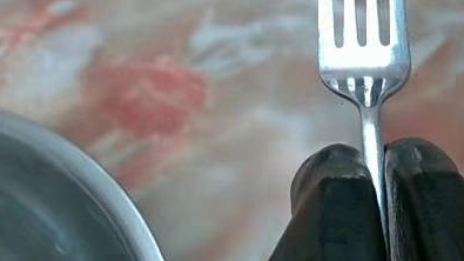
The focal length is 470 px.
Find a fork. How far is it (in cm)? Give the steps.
Pixel: (363, 57)
Edge pixels: (321, 77), (408, 76)
Apparent span = sqrt((408 - 321)**2 + (77 - 76)**2) = 87 px
Actual span ~ 2.3 cm
Depth = focal length * actual span / apparent span = 470 * 2.3 / 87 = 12.4 cm
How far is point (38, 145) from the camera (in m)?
0.128
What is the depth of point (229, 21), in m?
0.211
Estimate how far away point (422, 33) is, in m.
0.204
